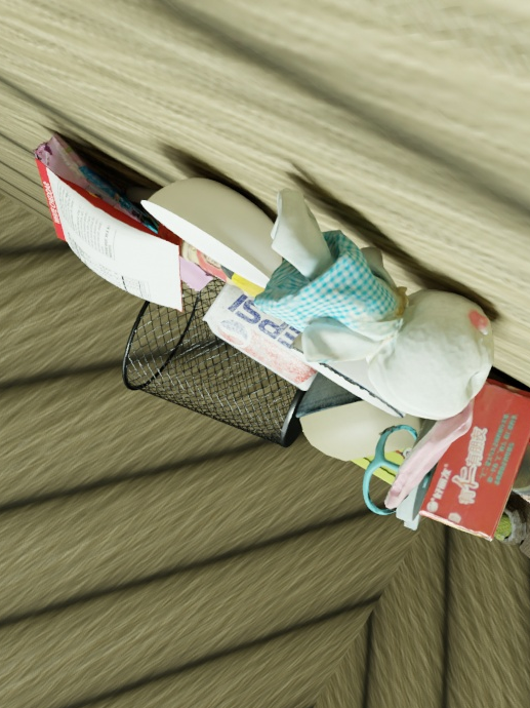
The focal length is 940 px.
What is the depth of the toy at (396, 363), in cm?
54.1
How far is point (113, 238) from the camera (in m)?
0.826
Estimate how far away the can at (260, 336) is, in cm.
98.6
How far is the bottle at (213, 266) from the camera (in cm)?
82.7
